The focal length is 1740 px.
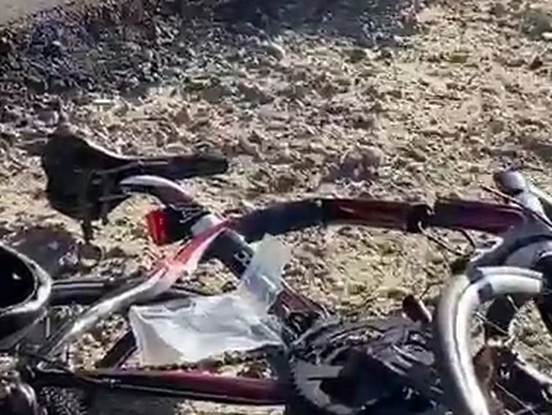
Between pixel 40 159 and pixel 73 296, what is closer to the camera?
pixel 73 296

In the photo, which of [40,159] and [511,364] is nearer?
[511,364]

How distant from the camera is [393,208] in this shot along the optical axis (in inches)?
149

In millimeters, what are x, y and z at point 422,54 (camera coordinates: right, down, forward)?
(515, -536, 6101)

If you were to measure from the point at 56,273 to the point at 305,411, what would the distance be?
54.0 inches

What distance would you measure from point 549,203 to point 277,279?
59 cm

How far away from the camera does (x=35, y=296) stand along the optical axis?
3.41 meters

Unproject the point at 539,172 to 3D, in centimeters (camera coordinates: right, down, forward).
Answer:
(82, -11, 535)

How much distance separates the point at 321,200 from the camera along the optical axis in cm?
389

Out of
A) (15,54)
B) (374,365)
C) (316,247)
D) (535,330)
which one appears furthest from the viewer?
(15,54)

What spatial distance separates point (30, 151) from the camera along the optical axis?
517 centimetres

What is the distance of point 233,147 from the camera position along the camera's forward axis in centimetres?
530

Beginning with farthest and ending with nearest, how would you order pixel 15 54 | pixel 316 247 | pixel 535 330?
pixel 15 54 > pixel 316 247 > pixel 535 330

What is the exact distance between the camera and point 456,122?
5.62 metres

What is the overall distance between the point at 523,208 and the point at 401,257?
1199 mm

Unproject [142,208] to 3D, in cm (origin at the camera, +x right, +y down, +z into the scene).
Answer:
(-36, 0, 481)

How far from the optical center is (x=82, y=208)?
4.14 m

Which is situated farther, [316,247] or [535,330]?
[316,247]

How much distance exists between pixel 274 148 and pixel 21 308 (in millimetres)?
2095

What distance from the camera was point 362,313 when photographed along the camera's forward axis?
4434 millimetres

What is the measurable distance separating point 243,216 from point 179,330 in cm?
53

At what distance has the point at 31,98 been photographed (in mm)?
5485

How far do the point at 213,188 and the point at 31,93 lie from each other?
799 mm
